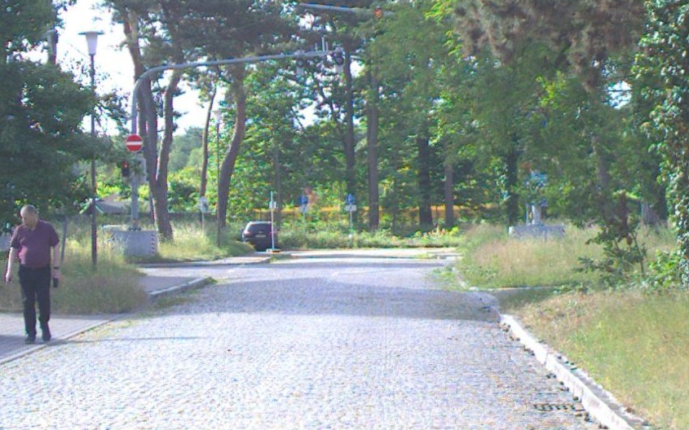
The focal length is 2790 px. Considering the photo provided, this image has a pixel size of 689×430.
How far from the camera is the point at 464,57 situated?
149ft

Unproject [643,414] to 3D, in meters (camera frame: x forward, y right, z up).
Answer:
(20.71, 2.22, -1.47)

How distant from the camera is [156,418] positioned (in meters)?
21.5

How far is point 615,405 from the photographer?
2272cm

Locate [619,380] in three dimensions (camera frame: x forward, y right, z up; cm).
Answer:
(2456, 242, -145)

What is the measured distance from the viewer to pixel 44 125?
49.5 metres

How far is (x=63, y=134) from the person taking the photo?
4978 cm

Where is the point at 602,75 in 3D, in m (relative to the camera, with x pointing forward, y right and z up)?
(39.59, 3.64, 1.96)

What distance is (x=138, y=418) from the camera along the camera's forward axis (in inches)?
849

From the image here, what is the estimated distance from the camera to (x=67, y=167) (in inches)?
1926

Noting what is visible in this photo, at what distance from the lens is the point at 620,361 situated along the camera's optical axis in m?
25.5

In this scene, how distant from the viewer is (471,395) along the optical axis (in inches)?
949
